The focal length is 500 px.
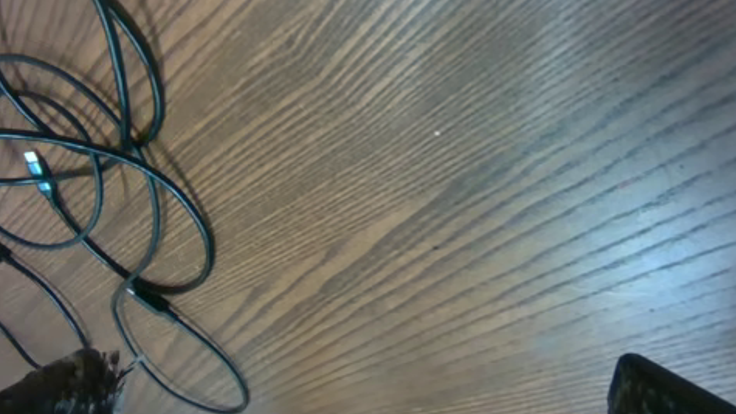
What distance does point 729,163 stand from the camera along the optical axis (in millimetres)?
172

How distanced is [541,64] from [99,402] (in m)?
0.17

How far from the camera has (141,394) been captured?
47.2cm

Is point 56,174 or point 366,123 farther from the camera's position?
point 56,174

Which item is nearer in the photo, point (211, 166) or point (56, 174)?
point (211, 166)

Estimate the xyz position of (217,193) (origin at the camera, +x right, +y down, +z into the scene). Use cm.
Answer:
(-8.5, -0.8, 28.3)

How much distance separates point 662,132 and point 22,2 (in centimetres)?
31.4

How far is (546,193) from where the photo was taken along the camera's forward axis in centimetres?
20.4

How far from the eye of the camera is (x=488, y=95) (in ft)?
0.63

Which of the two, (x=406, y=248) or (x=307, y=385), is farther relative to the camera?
(x=307, y=385)

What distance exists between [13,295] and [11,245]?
8.0cm

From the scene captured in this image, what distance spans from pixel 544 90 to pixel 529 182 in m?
0.04

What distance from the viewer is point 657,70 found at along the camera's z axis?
0.17 meters

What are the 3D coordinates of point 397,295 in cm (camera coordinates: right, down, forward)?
(1.6, 4.7, 26.9)

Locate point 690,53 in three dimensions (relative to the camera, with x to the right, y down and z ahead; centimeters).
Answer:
(10.4, -4.9, 15.9)

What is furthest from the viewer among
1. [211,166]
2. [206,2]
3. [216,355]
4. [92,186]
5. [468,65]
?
[216,355]

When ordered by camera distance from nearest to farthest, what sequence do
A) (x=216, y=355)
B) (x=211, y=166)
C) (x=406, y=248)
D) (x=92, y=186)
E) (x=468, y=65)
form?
(x=468, y=65) < (x=406, y=248) < (x=211, y=166) < (x=92, y=186) < (x=216, y=355)

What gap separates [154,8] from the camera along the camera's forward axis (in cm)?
23.3

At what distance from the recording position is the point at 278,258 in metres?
0.29

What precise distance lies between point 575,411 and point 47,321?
0.46 m

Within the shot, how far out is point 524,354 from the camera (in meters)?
0.26

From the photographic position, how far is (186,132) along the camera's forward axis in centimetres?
26.8

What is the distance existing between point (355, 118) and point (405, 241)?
0.07m
